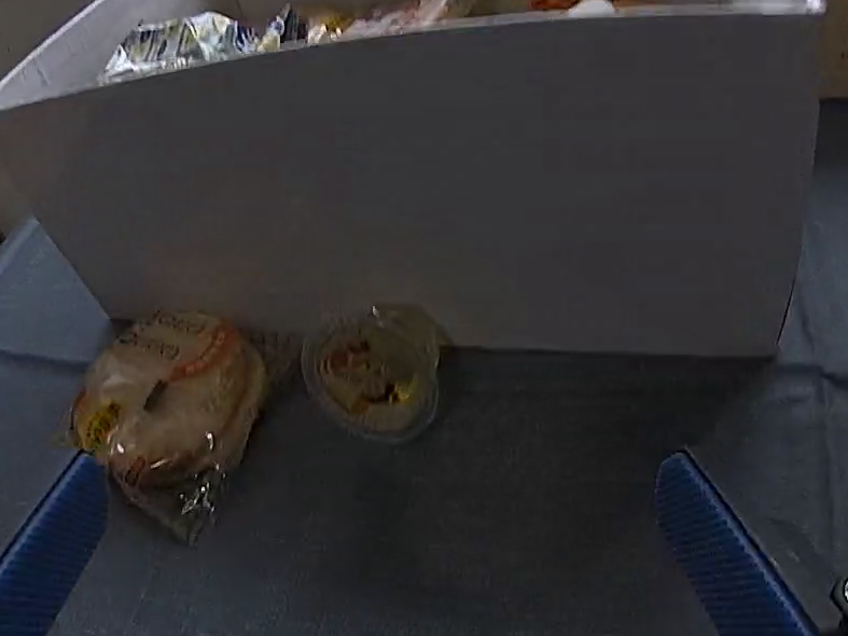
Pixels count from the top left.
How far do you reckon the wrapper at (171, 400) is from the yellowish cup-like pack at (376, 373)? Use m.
~0.078 m
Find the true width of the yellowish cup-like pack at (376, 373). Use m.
~0.044 m
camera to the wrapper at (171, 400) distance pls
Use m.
~0.225 m
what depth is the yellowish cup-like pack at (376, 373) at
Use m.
~0.201 m
